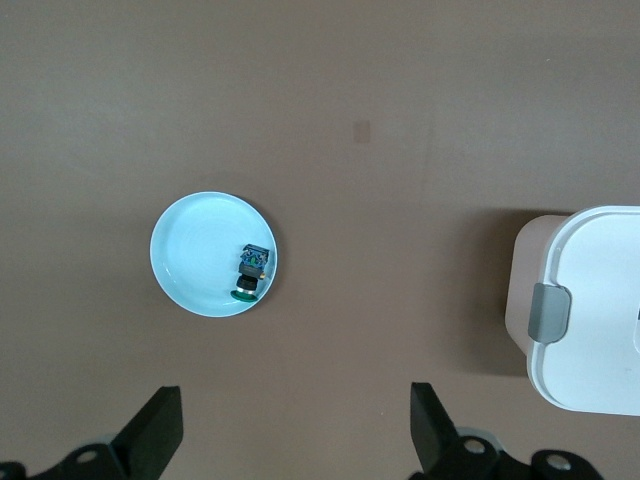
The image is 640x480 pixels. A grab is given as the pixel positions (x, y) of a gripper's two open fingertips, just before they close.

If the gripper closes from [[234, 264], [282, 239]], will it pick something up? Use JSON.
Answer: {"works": true}

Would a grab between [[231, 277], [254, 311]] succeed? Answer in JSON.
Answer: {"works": true}

